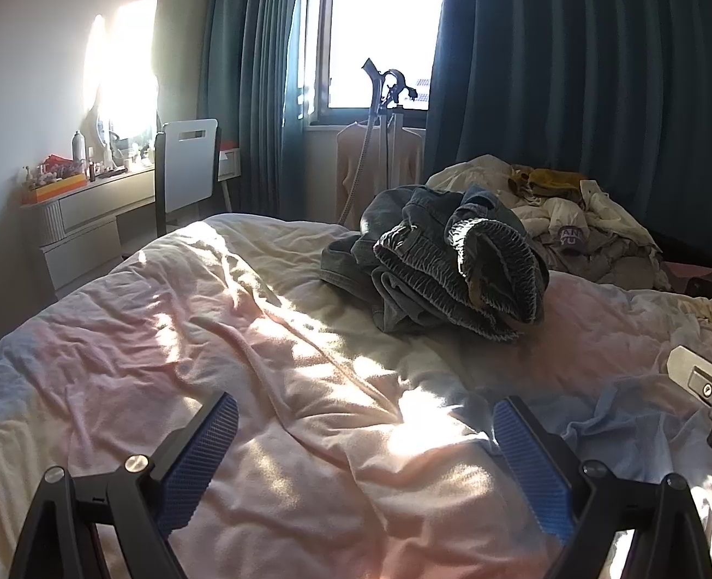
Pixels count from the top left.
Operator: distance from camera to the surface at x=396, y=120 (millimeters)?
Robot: It's roughly 1168 mm from the lens.
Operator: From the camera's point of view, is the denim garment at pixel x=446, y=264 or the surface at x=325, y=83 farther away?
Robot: The surface at x=325, y=83 is deeper.
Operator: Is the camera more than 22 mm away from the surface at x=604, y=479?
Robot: yep
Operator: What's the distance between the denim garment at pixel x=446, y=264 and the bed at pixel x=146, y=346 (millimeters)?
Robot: It's about 363 mm.
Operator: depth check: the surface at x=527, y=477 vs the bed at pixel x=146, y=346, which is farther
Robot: The more distant is the bed at pixel x=146, y=346.
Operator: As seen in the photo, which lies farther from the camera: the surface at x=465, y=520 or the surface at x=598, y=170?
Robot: Probably the surface at x=598, y=170.
